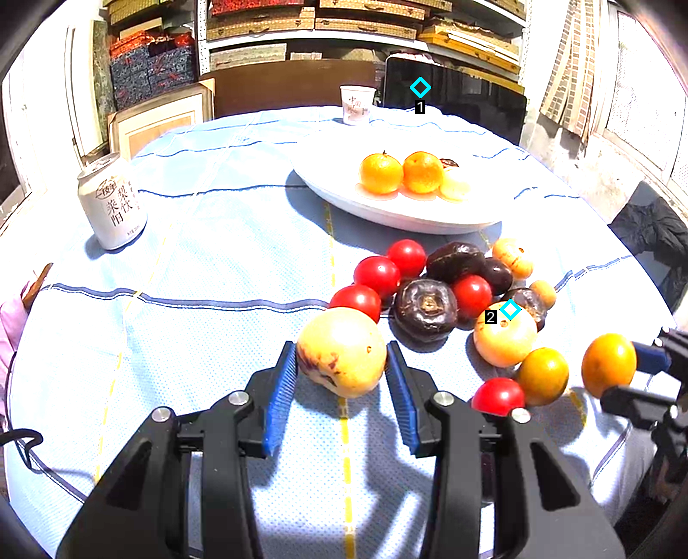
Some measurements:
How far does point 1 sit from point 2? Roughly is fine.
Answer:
141 cm
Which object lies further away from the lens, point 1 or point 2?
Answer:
point 1
